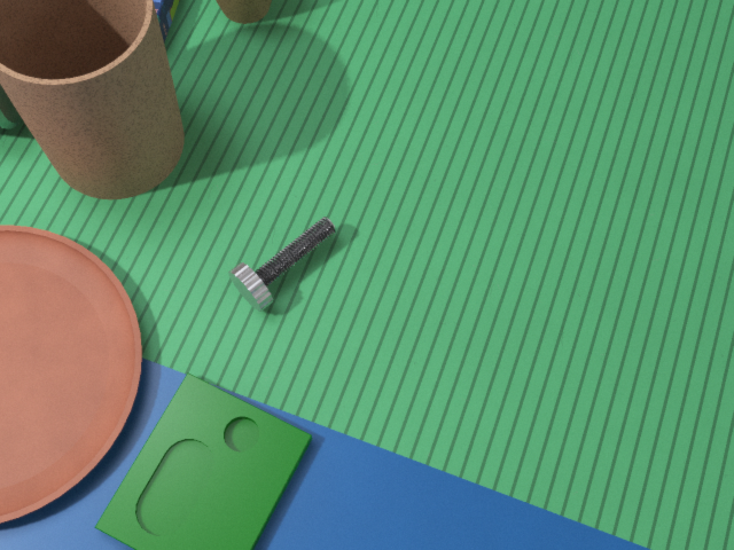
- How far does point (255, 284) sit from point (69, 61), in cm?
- 18.1 centimetres
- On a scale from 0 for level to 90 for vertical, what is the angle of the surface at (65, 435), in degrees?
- 0°
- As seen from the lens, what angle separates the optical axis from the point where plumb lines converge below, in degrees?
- 23°
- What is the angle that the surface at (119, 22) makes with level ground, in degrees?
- 89°
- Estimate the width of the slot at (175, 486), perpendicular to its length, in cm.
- 2.8 centimetres
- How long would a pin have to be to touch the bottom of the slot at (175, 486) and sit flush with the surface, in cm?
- 0.3 centimetres
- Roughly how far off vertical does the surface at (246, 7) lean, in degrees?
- 11°
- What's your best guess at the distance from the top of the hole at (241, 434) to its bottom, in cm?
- 0.6 centimetres
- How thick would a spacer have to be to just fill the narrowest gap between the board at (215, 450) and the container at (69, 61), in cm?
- 12.0 centimetres
